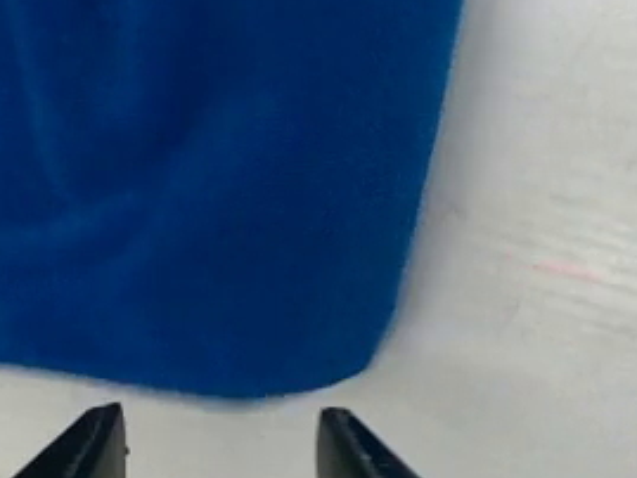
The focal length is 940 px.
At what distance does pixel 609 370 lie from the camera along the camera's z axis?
224 millimetres

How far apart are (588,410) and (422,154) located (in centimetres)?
7.5

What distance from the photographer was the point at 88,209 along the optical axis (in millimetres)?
222

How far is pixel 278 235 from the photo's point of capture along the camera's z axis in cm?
21.7

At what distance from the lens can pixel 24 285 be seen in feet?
0.754

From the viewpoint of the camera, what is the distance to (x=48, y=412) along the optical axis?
24.1 cm

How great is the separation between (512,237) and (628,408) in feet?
0.168

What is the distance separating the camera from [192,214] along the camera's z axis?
21.7cm

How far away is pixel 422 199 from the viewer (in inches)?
8.52

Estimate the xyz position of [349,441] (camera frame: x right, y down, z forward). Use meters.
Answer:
(0.004, 0.028, 0.127)

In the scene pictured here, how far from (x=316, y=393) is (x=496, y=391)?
0.044 m

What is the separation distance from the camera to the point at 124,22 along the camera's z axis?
20.9cm

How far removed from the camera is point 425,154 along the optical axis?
0.211 meters

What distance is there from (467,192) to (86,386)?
0.108 m

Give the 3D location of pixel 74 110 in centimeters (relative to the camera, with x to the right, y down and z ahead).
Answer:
(-5.7, -3.0, 21.6)

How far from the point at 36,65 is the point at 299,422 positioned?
0.108 m

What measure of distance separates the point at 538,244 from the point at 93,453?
129 millimetres

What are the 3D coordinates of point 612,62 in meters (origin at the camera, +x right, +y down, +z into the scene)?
(0.061, -0.036, 0.205)
